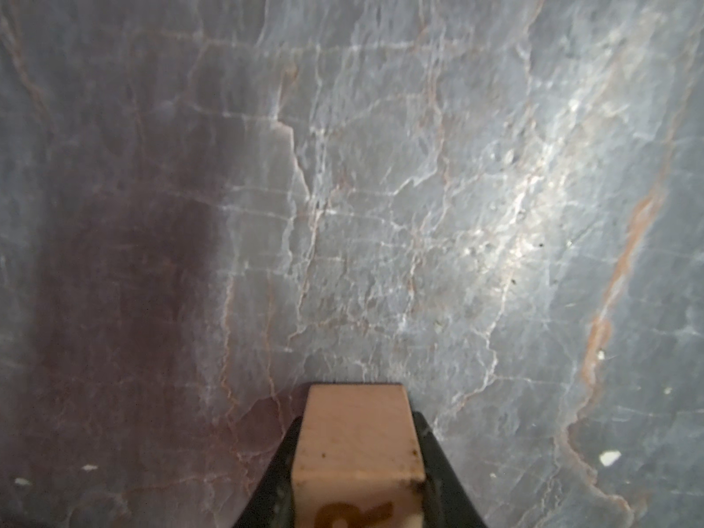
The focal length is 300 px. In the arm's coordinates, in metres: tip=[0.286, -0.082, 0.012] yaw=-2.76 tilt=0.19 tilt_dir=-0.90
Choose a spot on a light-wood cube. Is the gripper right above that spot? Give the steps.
Light-wood cube: pixel (358, 466)
Spot straight below the gripper: (356, 429)
Offset right in the image ~ 0.002 m
Offset up in the image ~ 0.012 m (measured in the arm's xy plane; from this camera angle, the point appears below the landing spot)
Image right, in the arm's axes = (cos(yaw), sin(yaw)) = (cos(-2.76), sin(-2.76)) = (-0.928, -0.372)
Image up, in the arm's axes = (-sin(yaw), cos(yaw)) = (0.372, -0.928)
Move = offset right * image right + offset up * image up = 0.002 * (-0.928, -0.372) + 0.012 * (0.372, -0.928) = (0.003, -0.012) m
New position = tip + move = (0.286, -0.082) + (0.003, -0.012) = (0.289, -0.094) m
Distance to move = sqrt(0.003**2 + (-0.012)**2) = 0.012 m
Lined up (within 0.02 m)? 0.012 < 0.02, so yes
